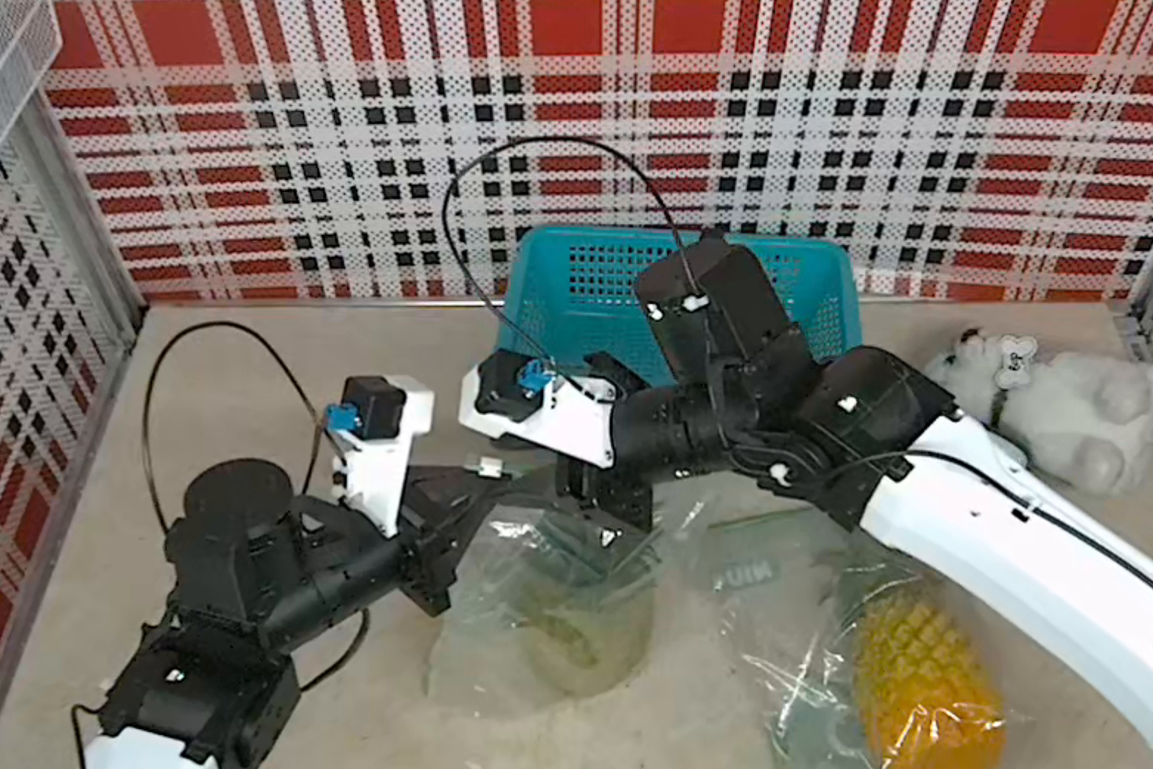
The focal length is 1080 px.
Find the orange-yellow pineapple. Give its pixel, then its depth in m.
(933, 692), 0.826 m
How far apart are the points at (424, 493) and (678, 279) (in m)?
0.220
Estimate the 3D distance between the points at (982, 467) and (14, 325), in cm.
93.4
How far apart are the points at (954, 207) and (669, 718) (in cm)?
65.2
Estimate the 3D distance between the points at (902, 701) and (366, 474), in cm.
45.9
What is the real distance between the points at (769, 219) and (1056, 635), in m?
0.798
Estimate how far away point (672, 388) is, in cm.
62.1
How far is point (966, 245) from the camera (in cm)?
123.3
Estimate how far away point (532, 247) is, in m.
1.151
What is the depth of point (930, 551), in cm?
51.7
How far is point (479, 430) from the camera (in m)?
0.605
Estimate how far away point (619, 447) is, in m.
0.626
